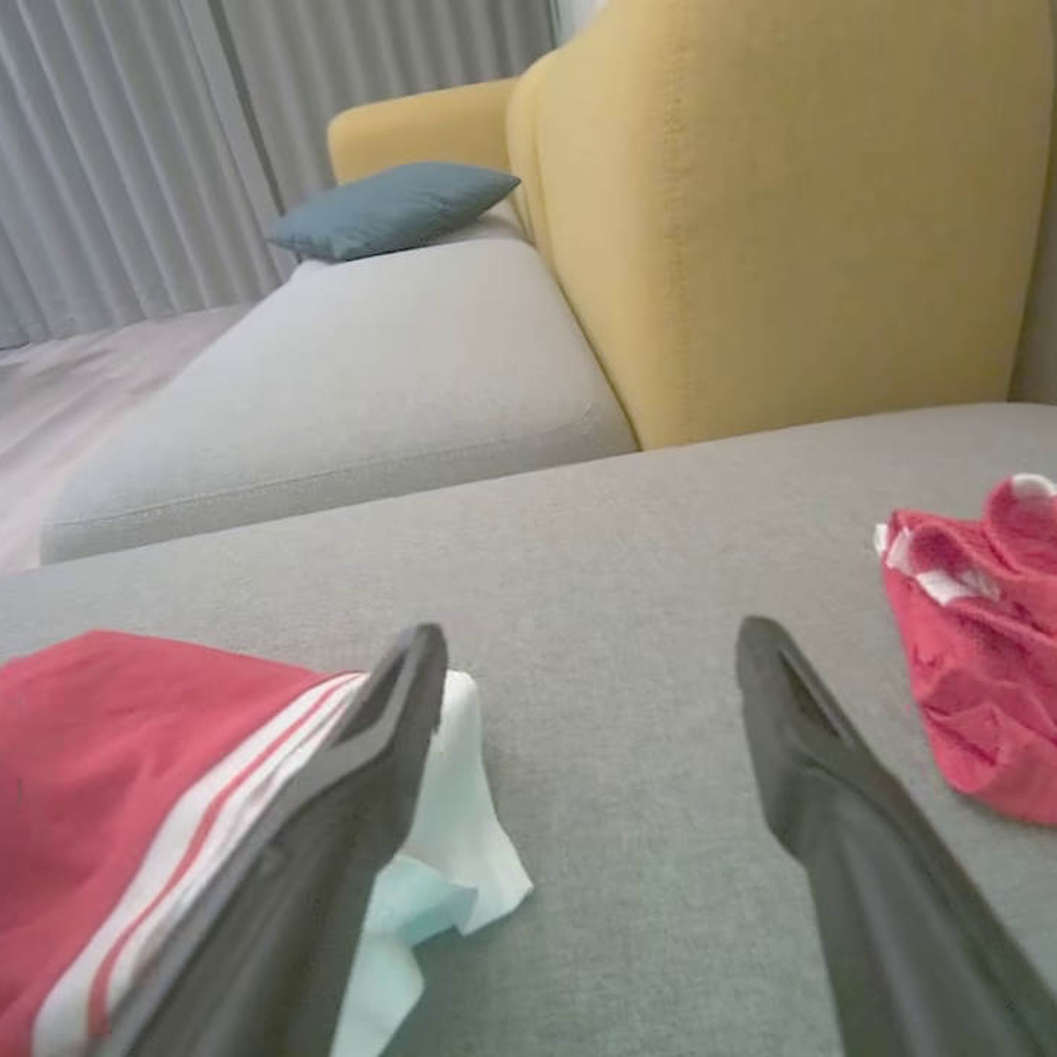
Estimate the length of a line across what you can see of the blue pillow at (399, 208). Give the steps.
Actual size ~ 56.0 cm
Edge pixels: (284, 247), (507, 173)
Size in pixels = sqrt((507 - 284)**2 + (247 - 173)**2) = 235 px
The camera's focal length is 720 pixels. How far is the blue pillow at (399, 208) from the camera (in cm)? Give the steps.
Depth = focal length * actual size / size in pixels = 720 * 56.0 / 235 = 171.6 cm
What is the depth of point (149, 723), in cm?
22.0
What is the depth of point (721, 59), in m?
0.469
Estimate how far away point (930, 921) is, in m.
0.065
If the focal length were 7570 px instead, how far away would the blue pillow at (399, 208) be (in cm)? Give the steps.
Depth = focal length * actual size / size in pixels = 7570 * 56.0 / 235 = 1803.9 cm
